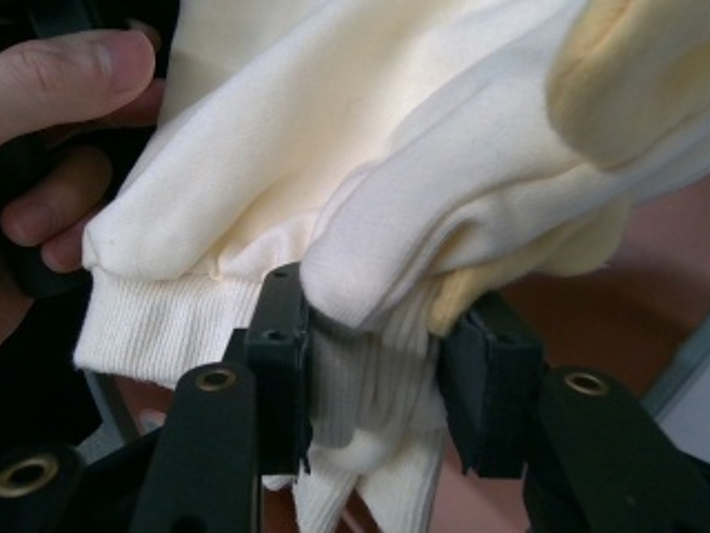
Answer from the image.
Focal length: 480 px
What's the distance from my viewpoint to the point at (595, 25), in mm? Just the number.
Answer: 67
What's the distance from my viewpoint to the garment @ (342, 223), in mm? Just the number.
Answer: 81
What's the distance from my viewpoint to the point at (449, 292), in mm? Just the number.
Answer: 83
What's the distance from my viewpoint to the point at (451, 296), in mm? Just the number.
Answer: 83
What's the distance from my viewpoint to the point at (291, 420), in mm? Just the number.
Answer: 73
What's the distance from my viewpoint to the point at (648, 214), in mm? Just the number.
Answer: 210
